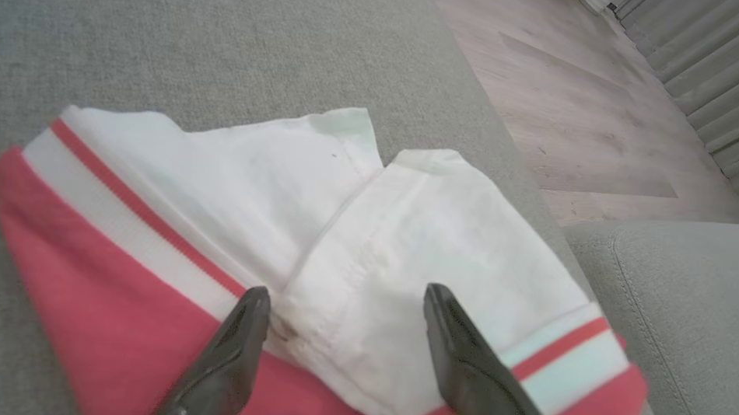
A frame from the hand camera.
(1) Tell me the distance from the viewpoint to the folded white sleeves at (380, 266).
Solution: ~12.2 cm.
(2) Tell me the distance from the viewpoint to point (44, 204).
Solution: ~8.8 cm.
(3) Tell me the distance from the viewpoint to point (120, 277).
Solution: ~9.2 cm.
(4) Tell me the distance from the viewpoint to point (25, 78).
Solution: ~12.0 cm.
(5) Tell me the distance from the viewpoint to point (562, 127).
Solution: ~146.9 cm.
